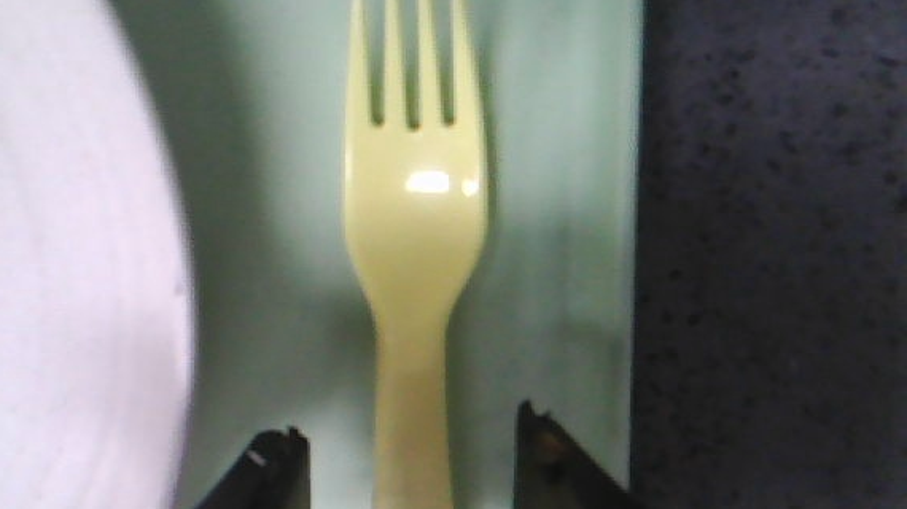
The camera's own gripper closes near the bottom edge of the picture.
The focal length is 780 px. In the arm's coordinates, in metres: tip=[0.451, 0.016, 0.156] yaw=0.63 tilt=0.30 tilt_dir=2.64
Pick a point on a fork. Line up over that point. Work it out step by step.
Fork: pixel (414, 174)
Where the gripper would land: (431, 430)
Gap right in the image ≈ -0.002 m
Gap up in the image ≈ 0.047 m
Image right, in the arm's axes = (cos(yaw), sin(yaw)) = (cos(0.63), sin(0.63)) = (0.808, 0.589)
Image up, in the arm's axes = (-sin(yaw), cos(yaw)) = (-0.589, 0.808)
Move = gap right × image right + gap up × image up = -0.002 × (0.808, 0.589) + 0.047 × (-0.589, 0.808) = (-0.029, 0.037) m
Target = tip + move = (0.451, 0.016) + (-0.029, 0.037) = (0.422, 0.053) m
Distance to move = √((-0.029)² + 0.037²) = 0.047 m
Already lined up (within 0.02 m)? 0.047 ≥ 0.02, so no
